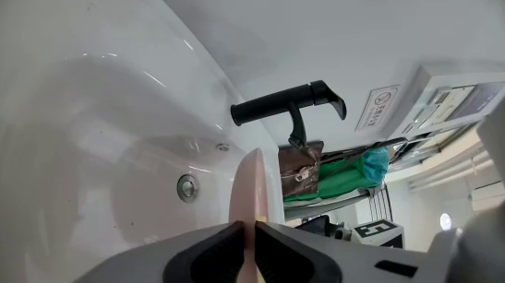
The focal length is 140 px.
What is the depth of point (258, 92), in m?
0.34
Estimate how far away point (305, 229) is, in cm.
115.3
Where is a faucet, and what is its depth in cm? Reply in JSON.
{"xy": [292, 105], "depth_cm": 22.4}
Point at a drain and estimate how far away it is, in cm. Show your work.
Position in the image: (188, 188)
Edges: (187, 174), (187, 202)
Size in pixels = 202 - 174 = 28 px
Actual size ≈ 6.0 cm
Depth = focal length * actual size / size in pixels = 140 * 6.0 / 28 = 30.0 cm
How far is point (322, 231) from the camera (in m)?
1.11
